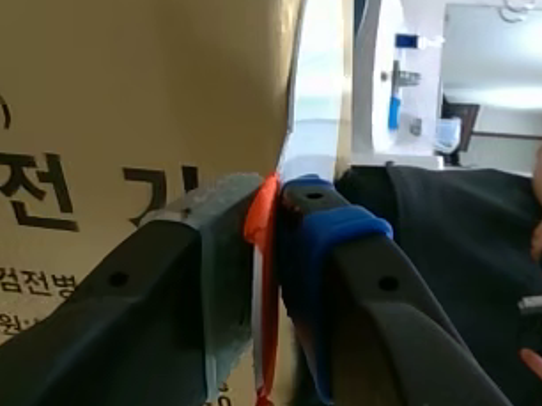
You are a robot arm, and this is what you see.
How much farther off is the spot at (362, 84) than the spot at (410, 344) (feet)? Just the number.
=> 7.3
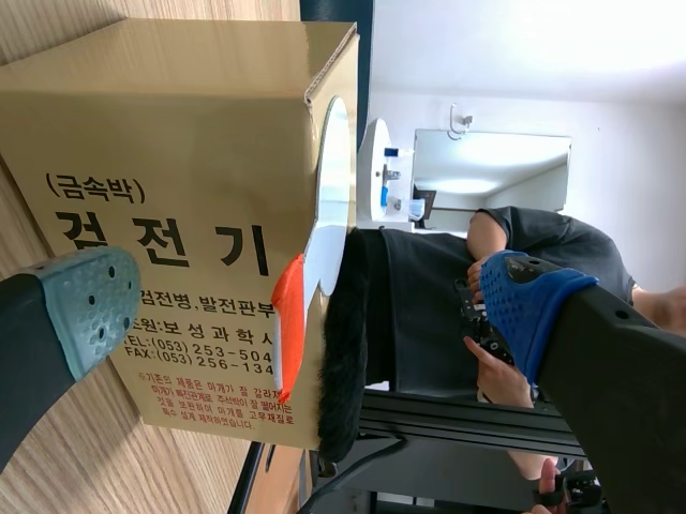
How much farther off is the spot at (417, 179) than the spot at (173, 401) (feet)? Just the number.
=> 8.9
